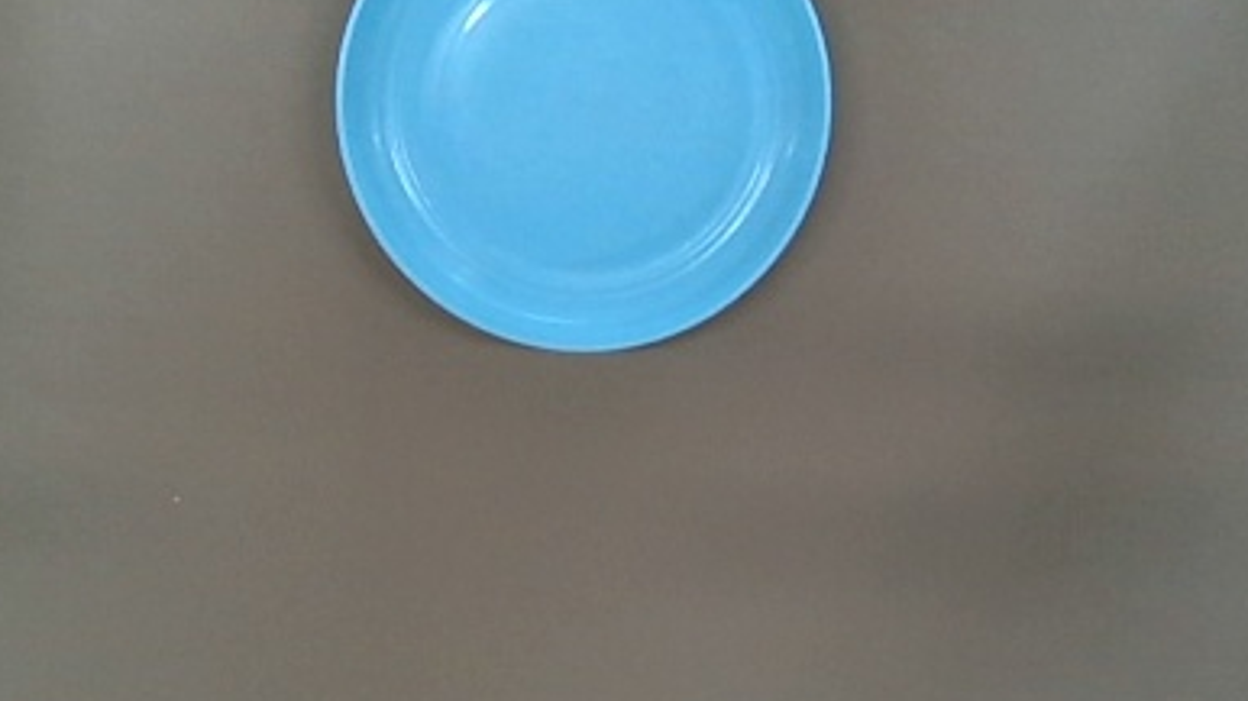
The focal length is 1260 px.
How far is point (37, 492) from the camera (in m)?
0.560
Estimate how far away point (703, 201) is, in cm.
53.0
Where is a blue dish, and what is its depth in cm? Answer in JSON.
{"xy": [583, 98], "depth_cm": 52.2}
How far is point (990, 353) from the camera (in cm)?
55.0
